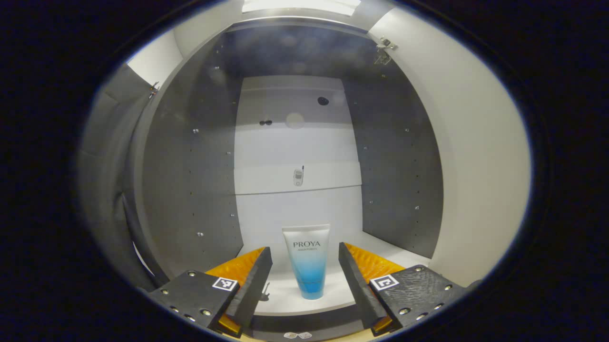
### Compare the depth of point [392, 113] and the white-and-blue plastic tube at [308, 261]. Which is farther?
point [392, 113]

